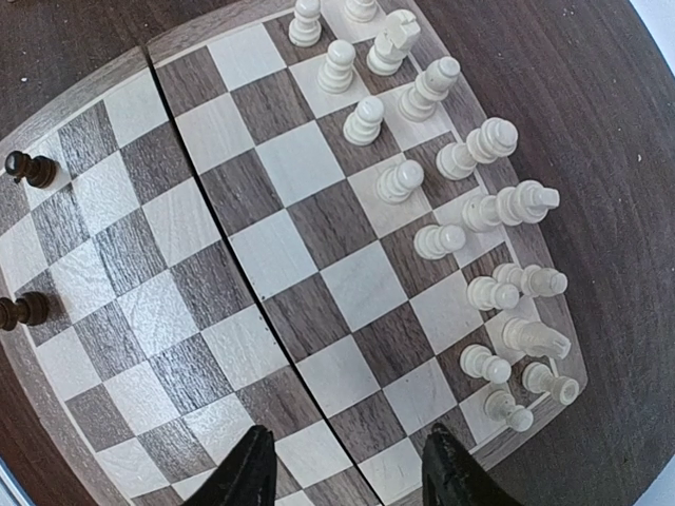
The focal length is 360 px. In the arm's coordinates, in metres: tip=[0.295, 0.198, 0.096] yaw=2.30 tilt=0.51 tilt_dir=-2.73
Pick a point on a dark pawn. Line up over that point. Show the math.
Dark pawn: pixel (38, 169)
Where the gripper would land: (325, 383)
Gap right in the picture ≈ -0.135 m
Gap up in the picture ≈ 0.097 m
Picture right, in the arm's axes = (cos(yaw), sin(yaw)) = (cos(2.30), sin(2.30)) = (-0.666, 0.746)
Picture up, in the arm's axes = (-sin(yaw), cos(yaw)) = (-0.746, -0.666)
Move = gap right × picture right + gap up × picture up = -0.135 × (-0.666, 0.746) + 0.097 × (-0.746, -0.666) = (0.018, -0.165) m
Goal = tip + move = (0.295, 0.198) + (0.018, -0.165) = (0.313, 0.033) m
Distance to move = √(0.018² + (-0.165)²) = 0.166 m
Lined up to begin with (within 0.02 m)? 0.166 ≥ 0.02, so no
